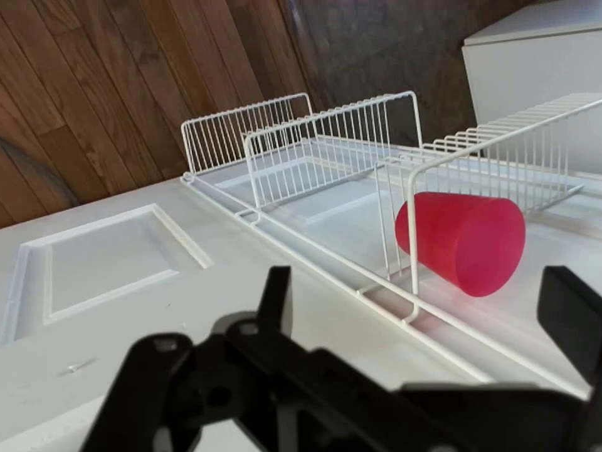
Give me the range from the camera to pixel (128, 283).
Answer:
Approx. 0.598 meters.
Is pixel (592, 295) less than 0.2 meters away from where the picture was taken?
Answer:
Yes.
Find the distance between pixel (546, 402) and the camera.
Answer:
Approx. 0.089 meters.
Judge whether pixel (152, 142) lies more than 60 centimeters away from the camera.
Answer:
Yes.
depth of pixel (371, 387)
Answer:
Approx. 0.087 meters.
